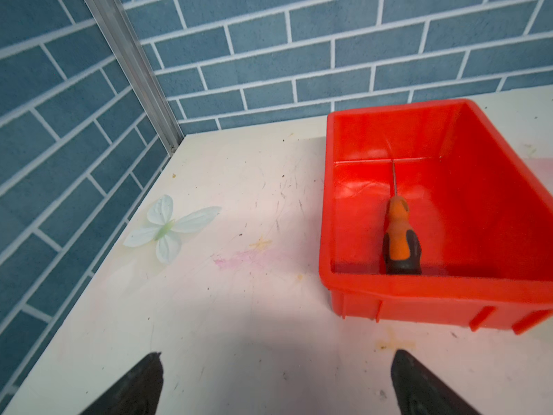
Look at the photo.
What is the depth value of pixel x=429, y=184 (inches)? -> approximately 9.7 inches
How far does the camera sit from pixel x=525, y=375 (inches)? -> approximately 5.1 inches
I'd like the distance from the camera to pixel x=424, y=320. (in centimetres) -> approximately 15.7 centimetres
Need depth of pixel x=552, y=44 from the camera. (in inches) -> approximately 12.7 inches
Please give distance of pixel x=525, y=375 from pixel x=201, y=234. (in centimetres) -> approximately 27.5 centimetres
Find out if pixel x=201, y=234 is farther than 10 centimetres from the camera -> yes
